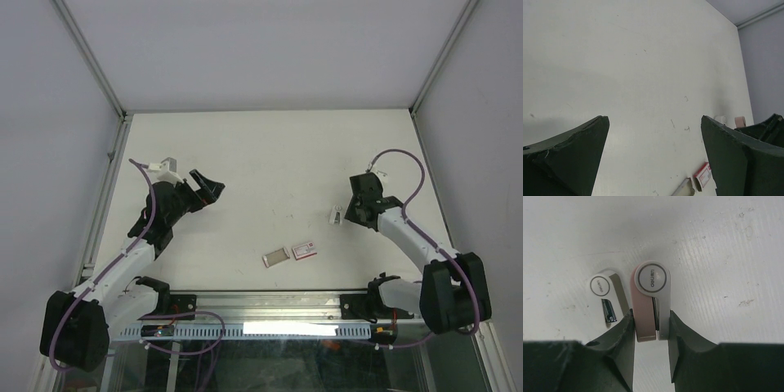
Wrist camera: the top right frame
- sensor-to-pixel <589, 173> distance: 0.110 metres
- depth of the tray at <684, 188>: 0.349 metres
- direct distance the tray at <684, 188>–the box at <703, 175>: 0.068 metres
- front-most of the box at <703, 175>, pixel <634, 82>: Pixel <634, 82>
